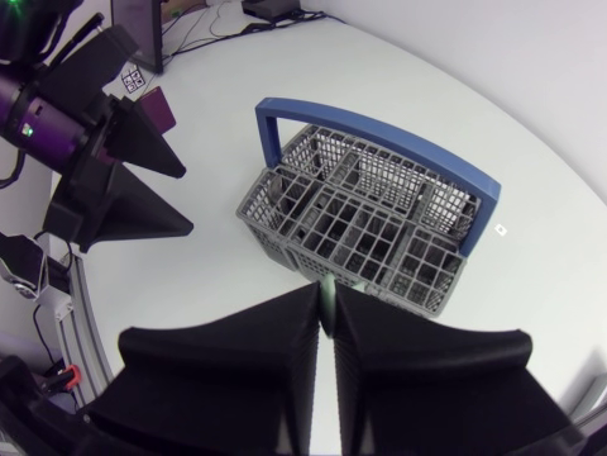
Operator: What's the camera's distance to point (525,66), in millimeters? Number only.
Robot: 363
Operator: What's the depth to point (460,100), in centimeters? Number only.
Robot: 49.0
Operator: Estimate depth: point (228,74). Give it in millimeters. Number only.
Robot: 639
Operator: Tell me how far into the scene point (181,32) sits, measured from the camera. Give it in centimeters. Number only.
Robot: 89.4
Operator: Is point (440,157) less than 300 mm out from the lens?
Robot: yep
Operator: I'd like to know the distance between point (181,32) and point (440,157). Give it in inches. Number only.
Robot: 47.1
